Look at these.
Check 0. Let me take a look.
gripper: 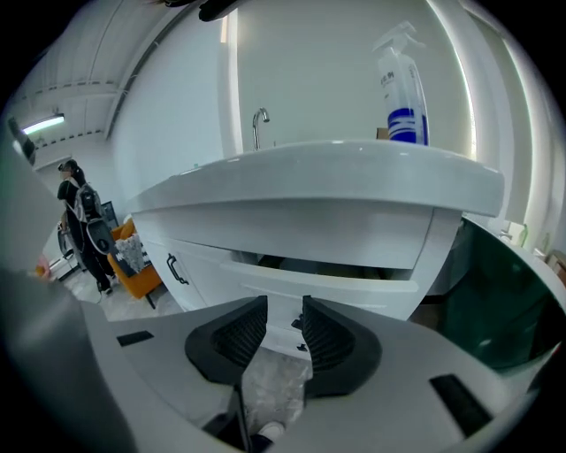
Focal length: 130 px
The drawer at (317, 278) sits 168mm from the camera.
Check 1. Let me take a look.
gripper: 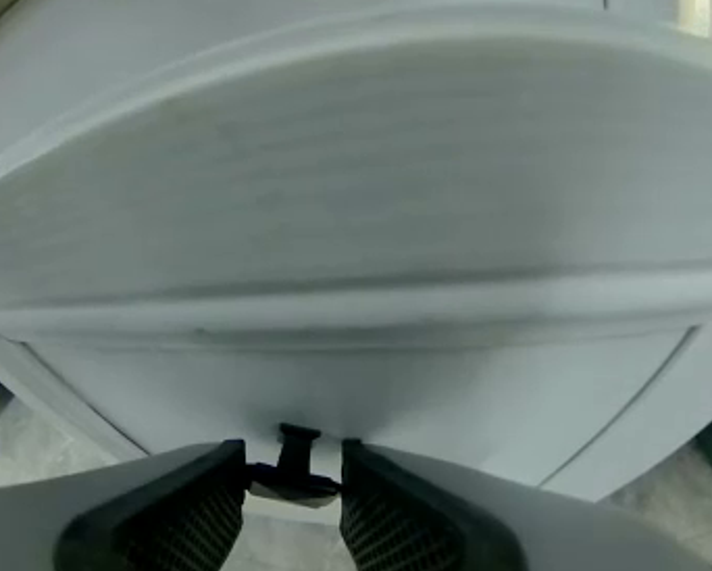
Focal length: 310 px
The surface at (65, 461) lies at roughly 538mm from the camera.
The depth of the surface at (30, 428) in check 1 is 582mm.
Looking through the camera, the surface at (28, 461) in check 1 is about 510mm away.
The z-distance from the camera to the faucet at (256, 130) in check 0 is 484mm.
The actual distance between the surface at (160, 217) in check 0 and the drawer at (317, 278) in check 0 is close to 407mm.
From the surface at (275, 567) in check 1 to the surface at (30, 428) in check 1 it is 868mm.
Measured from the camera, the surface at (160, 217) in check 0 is 284mm away.
